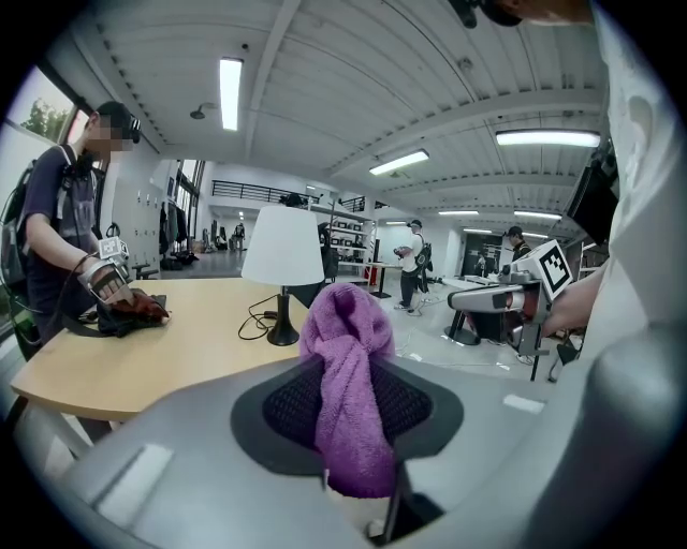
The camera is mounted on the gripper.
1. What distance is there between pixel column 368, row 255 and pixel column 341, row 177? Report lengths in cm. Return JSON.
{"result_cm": 228.3}
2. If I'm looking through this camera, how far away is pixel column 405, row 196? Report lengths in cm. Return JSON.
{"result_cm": 446.2}
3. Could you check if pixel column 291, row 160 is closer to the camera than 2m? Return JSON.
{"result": false}
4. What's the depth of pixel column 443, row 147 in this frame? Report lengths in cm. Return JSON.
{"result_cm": 202.2}
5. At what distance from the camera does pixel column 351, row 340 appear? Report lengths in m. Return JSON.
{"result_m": 0.095}
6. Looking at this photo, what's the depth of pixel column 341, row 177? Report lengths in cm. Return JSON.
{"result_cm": 389.3}
